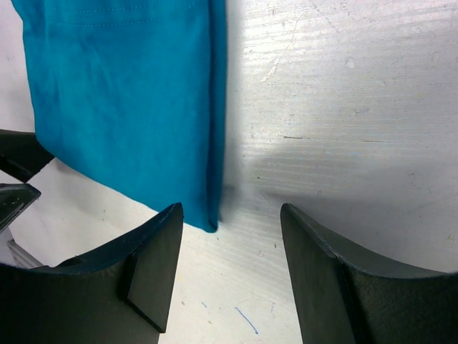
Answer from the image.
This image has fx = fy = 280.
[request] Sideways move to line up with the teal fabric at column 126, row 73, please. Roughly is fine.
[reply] 0.06 metres to the left.
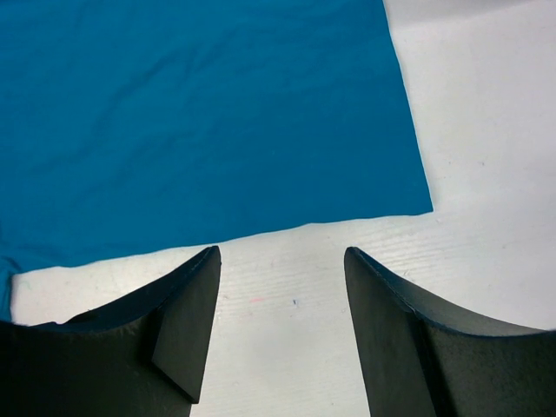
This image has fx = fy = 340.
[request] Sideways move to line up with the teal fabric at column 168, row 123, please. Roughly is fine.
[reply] 0.10 metres to the left.
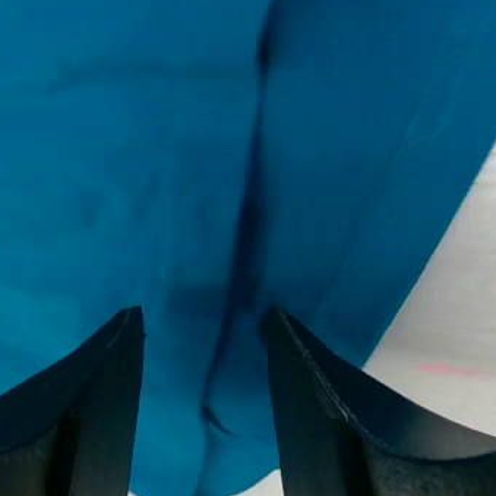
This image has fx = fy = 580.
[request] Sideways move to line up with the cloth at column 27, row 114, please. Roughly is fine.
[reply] 0.04 metres to the left.
